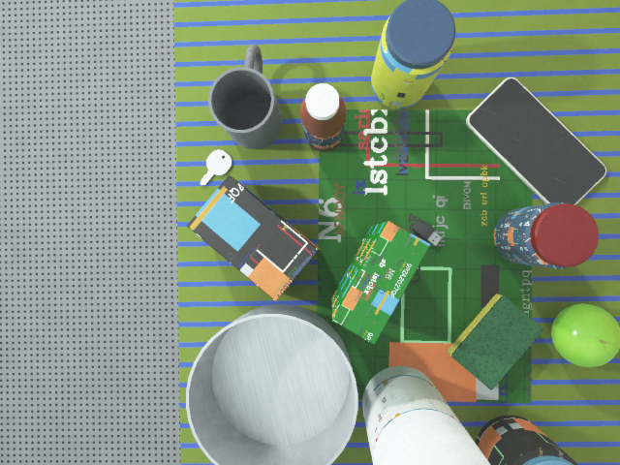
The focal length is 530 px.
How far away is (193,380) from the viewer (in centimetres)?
52.8

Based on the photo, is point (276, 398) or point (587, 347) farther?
point (276, 398)

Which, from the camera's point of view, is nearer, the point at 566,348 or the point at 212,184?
the point at 566,348

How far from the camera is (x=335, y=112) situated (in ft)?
1.568

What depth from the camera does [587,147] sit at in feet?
1.973

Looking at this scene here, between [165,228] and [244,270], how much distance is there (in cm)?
80.1

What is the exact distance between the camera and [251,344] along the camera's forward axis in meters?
0.609

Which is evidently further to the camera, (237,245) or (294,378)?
(294,378)

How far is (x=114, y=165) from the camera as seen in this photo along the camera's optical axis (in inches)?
50.79

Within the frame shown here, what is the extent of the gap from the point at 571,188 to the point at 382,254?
0.293 m

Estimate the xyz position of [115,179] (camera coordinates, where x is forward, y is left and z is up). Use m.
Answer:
(1.290, 0.476, 0.129)

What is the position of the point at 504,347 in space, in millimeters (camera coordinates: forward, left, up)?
(575, -213, -126)

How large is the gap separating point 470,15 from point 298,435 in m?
0.524

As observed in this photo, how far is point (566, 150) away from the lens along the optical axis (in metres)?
0.594

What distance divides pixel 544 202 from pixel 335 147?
0.247 meters

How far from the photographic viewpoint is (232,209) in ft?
1.766

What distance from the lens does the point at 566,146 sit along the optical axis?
594 millimetres
